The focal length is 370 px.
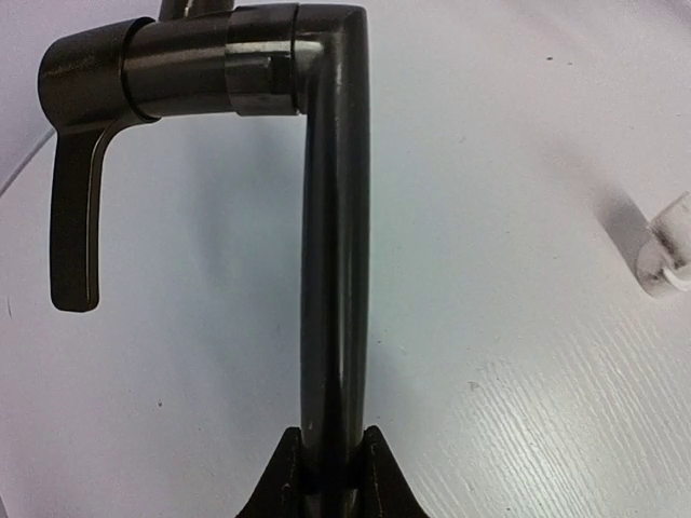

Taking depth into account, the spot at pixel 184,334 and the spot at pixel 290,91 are 8 inches apart.
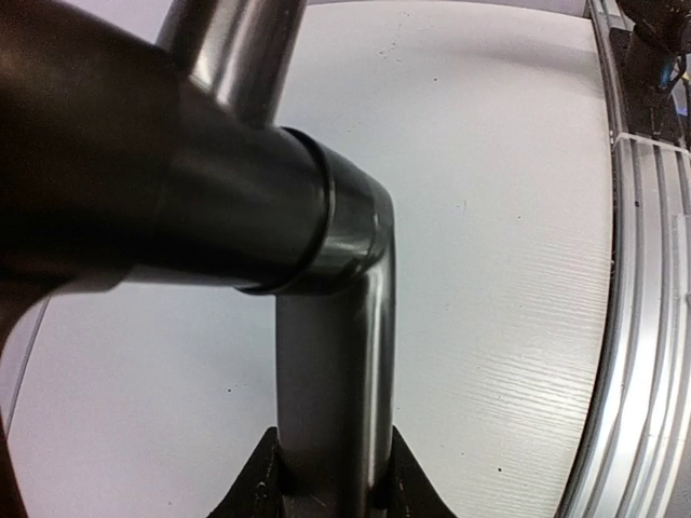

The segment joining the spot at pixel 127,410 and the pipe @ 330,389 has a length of 16 inches.
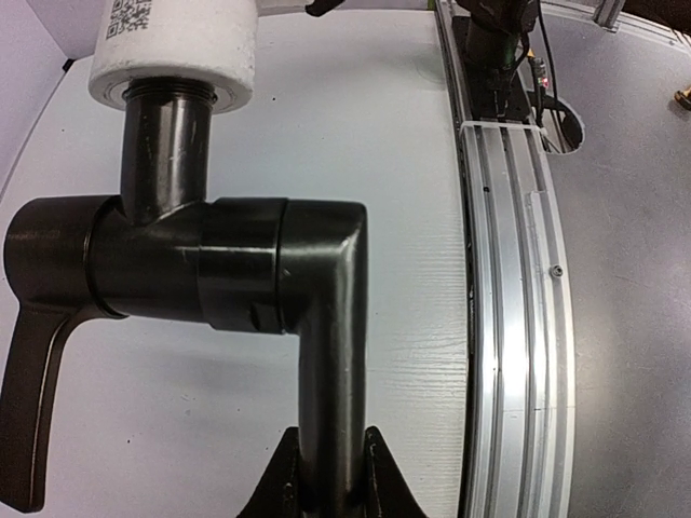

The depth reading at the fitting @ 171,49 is 2 inches.
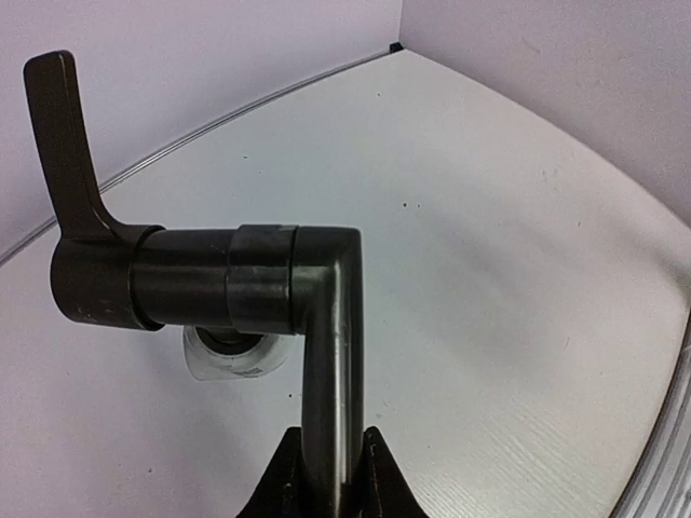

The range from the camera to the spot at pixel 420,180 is 18 inches.
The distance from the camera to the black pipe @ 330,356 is 3 inches.
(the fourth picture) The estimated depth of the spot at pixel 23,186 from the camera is 15 inches.
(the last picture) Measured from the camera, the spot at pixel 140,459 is 10 inches away.
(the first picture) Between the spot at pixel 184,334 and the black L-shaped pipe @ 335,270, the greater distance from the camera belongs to the spot at pixel 184,334.
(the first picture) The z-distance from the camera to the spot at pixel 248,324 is 9 inches.
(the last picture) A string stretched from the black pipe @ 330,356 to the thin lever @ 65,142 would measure 3 inches.
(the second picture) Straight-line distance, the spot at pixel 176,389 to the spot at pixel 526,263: 14 inches.
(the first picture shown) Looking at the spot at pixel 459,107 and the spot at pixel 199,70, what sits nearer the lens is the spot at pixel 199,70.
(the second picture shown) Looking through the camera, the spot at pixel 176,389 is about 13 inches away.
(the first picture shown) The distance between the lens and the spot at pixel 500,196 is 8 inches.
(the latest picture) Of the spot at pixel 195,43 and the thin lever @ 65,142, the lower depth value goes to the thin lever @ 65,142.
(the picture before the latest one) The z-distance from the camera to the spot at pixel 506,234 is 13 inches.
